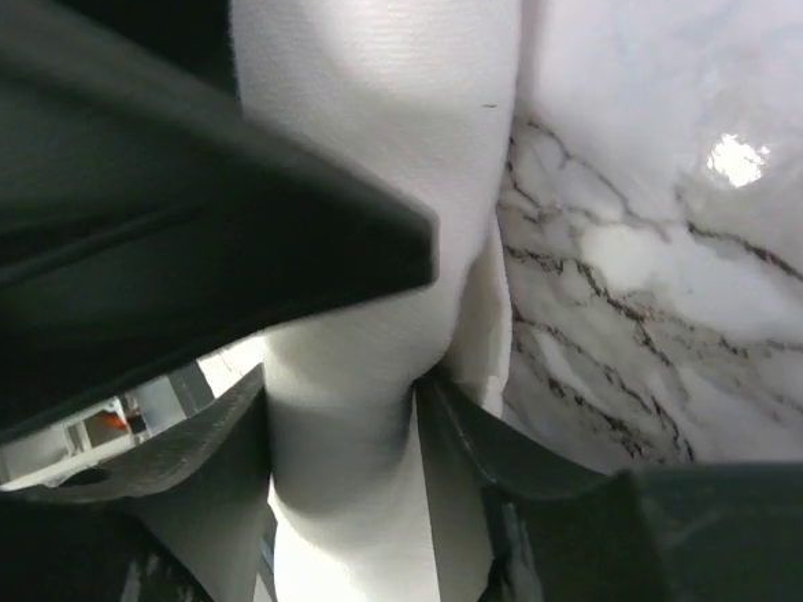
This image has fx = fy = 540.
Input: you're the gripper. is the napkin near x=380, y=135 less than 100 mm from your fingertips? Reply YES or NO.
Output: YES.
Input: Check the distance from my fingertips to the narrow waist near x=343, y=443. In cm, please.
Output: 3.2
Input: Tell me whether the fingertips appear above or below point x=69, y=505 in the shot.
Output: Above.
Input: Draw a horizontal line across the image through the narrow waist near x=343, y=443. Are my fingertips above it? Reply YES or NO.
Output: YES.
